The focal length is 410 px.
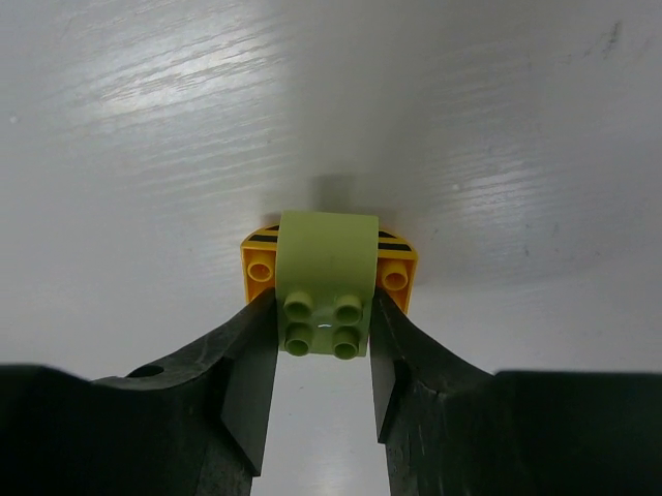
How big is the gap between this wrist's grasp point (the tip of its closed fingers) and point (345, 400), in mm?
97

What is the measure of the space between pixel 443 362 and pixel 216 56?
0.364ft

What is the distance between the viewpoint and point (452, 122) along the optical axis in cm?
13.5

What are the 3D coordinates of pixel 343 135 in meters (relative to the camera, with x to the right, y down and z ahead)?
(0.001, -0.037, 0.139)

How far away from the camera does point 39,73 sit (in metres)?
0.130

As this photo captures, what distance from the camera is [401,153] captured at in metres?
0.141

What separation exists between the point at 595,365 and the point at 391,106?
0.541 ft

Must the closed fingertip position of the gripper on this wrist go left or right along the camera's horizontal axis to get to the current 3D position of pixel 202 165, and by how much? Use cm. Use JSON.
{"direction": "left", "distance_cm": 4.4}

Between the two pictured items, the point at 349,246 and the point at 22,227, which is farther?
the point at 22,227

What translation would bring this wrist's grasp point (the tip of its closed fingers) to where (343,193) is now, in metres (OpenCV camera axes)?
(0.007, -0.038, 0.001)

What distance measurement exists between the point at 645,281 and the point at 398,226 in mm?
109

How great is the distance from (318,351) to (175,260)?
7.5 cm

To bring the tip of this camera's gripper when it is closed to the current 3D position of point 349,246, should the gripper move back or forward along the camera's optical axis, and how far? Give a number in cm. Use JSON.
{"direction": "back", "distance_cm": 2.1}

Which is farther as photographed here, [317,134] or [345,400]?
[345,400]

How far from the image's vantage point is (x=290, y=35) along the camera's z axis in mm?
122

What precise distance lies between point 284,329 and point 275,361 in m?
0.011

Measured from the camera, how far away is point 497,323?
18.5 centimetres

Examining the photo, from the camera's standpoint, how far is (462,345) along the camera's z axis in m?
0.193

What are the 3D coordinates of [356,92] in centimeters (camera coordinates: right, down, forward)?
(0.5, -4.9, 13.0)

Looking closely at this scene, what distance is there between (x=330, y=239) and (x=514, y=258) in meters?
0.083

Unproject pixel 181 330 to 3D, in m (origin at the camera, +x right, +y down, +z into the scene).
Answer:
(-0.076, 0.041, 0.194)

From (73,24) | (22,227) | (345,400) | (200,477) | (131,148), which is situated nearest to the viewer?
(200,477)

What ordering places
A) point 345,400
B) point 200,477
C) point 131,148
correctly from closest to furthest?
point 200,477 → point 131,148 → point 345,400

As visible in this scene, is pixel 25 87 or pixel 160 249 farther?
pixel 160 249

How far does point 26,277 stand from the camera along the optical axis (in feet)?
0.588

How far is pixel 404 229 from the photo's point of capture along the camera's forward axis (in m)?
0.158

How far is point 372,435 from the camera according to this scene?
0.782 feet
